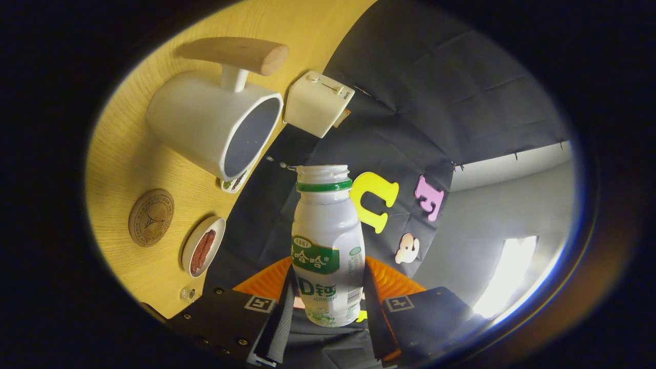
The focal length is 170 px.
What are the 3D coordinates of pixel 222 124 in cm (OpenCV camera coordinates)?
(-7.1, -5.0, 8.3)

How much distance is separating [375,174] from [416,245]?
2.439ft

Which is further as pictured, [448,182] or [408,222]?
[448,182]

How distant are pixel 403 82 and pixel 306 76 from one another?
78.5 cm

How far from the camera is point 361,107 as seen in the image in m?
1.113

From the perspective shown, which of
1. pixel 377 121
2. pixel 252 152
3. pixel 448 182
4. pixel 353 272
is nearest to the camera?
pixel 353 272

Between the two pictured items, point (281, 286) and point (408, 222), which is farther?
point (408, 222)

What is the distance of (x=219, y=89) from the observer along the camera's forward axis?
78 millimetres

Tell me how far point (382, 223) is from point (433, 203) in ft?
2.163

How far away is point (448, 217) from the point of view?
7.726ft

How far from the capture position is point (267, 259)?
77.1 centimetres

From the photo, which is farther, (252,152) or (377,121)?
(377,121)

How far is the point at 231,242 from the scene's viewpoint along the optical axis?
71.6 cm

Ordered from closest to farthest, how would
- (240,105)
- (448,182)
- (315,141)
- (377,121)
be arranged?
1. (240,105)
2. (315,141)
3. (377,121)
4. (448,182)

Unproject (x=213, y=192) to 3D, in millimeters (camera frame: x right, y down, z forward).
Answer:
(-326, 6, 378)

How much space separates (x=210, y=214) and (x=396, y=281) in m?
0.514

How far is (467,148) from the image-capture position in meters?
1.279

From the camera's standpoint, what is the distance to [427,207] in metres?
1.292

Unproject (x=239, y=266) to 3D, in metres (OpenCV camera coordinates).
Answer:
(-0.494, 0.457, 0.709)

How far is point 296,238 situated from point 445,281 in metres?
2.573

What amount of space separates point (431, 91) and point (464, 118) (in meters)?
0.422

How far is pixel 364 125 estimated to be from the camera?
43.92 inches

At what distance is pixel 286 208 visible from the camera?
0.849 meters
